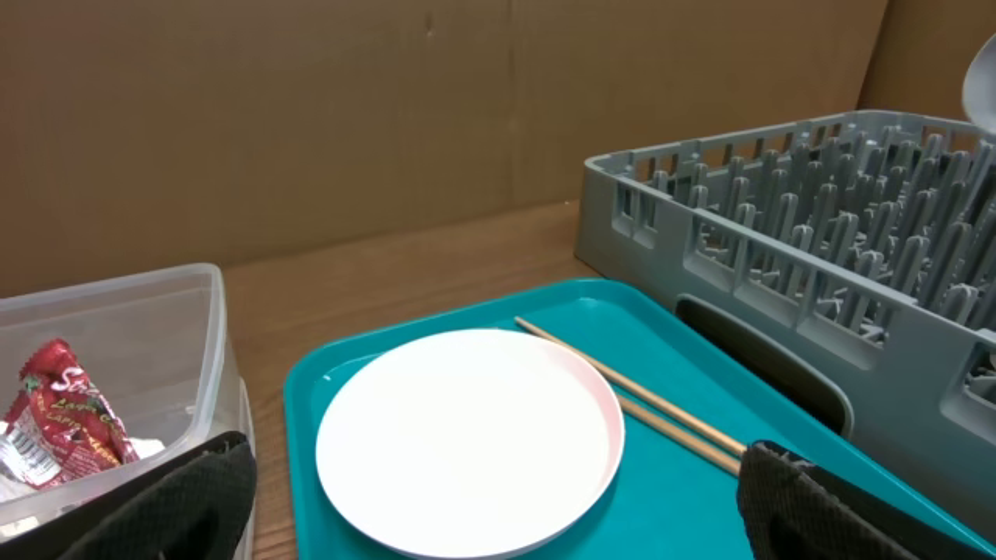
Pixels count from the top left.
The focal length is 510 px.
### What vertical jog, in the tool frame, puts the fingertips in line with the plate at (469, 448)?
Down: 159 mm.

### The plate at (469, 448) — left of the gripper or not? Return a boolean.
True

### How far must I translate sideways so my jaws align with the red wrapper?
Left: 211 mm.

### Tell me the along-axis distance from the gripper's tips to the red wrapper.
About 115 mm.

